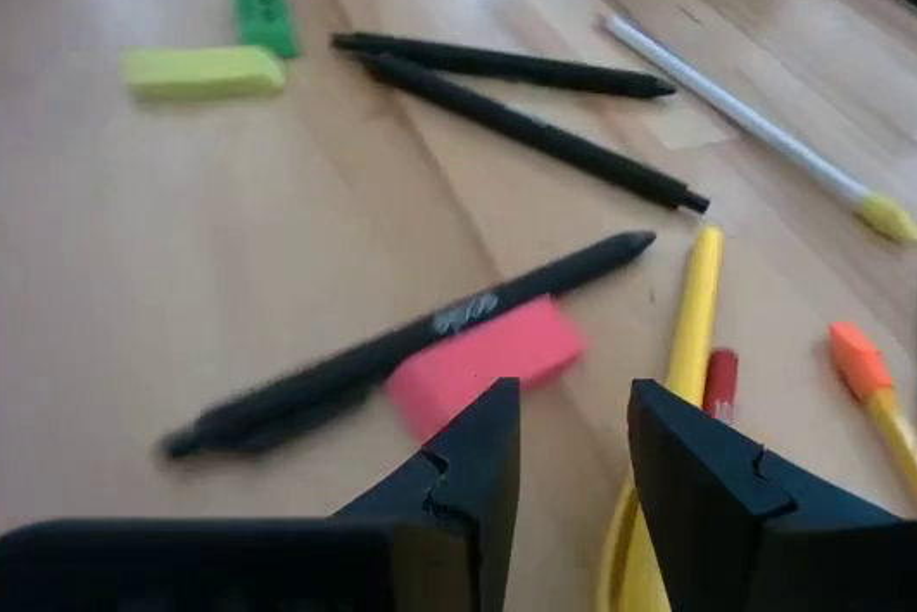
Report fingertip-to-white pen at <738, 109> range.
0.189 m
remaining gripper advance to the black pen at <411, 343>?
0.031 m
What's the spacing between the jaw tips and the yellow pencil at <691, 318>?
0.066 m
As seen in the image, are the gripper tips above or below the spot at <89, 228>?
below
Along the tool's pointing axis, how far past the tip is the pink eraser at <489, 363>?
0.031 m
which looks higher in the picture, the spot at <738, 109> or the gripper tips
the spot at <738, 109>
